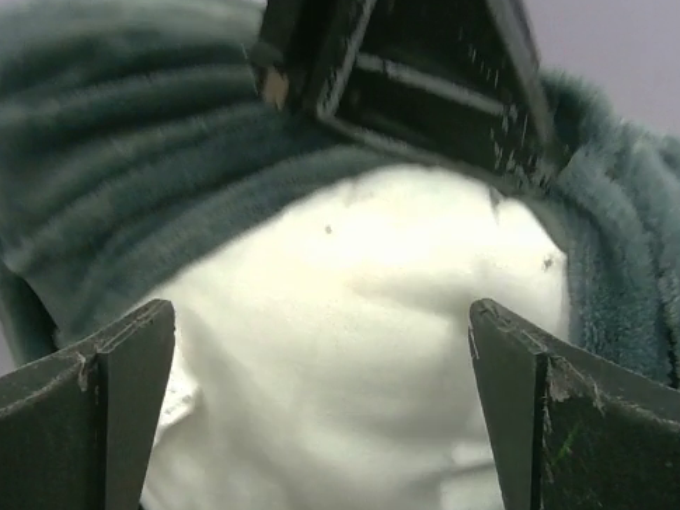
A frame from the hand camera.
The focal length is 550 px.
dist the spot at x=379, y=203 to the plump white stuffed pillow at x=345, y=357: 0.050m.
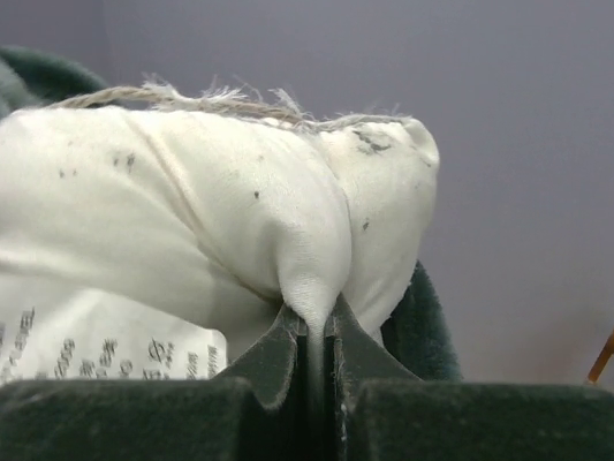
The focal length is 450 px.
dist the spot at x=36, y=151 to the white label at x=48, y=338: 0.053m.
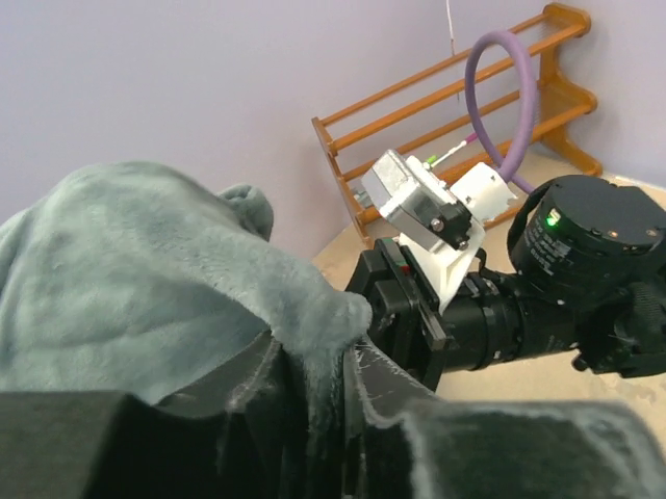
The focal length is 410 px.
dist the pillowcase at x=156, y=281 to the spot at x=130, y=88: 0.541m.
